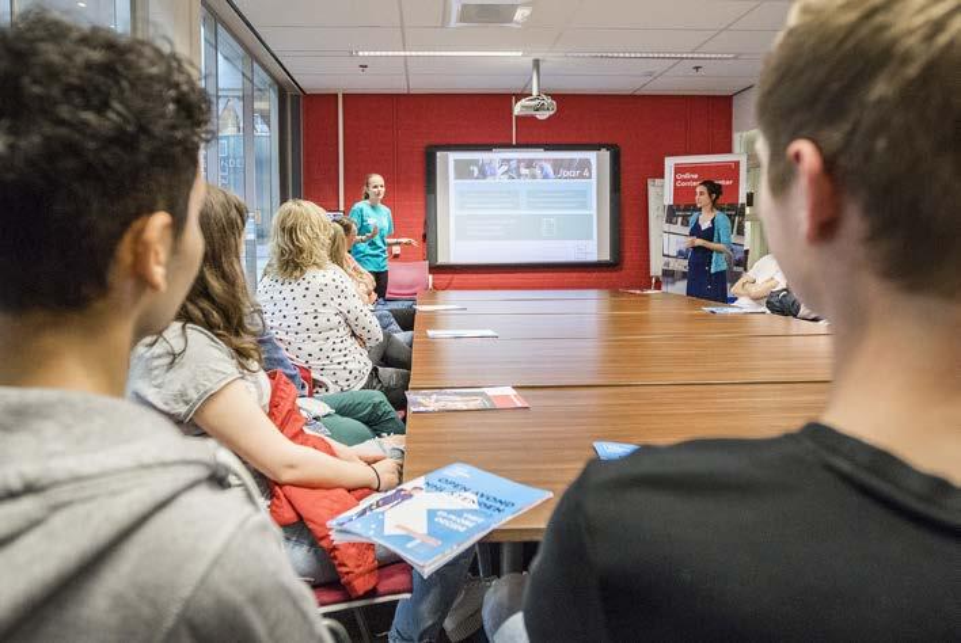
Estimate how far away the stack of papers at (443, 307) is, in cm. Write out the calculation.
Endpoints: (414, 307), (466, 307)
Actual span ≈ 30.8 cm
Span in the image = 466 − 414 = 52 px
Focal length ≈ 770 px
Distance = focal length × actual span / span in the image = 770 × 30.8 / 52 = 456.1 cm
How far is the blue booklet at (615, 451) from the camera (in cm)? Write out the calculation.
Endpoints: (593, 448), (638, 448)
Actual span ≈ 8.6 cm
Span in the image = 638 − 593 = 45 px
Distance = focal length × actual span / span in the image = 770 × 8.6 / 45 = 147.2 cm
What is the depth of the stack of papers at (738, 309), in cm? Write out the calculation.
Endpoints: (703, 309), (765, 309)
Actual span ≈ 34.0 cm
Span in the image = 765 − 703 = 62 px
Distance = focal length × actual span / span in the image = 770 × 34.0 / 62 = 422.3 cm
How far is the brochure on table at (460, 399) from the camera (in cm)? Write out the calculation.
Endpoints: (407, 402), (523, 397)
Actual span ≈ 28.8 cm
Span in the image = √((523 − 407)² + (402 − 397)²) = 116 px
Distance = focal length × actual span / span in the image = 770 × 28.8 / 116 = 191.2 cm
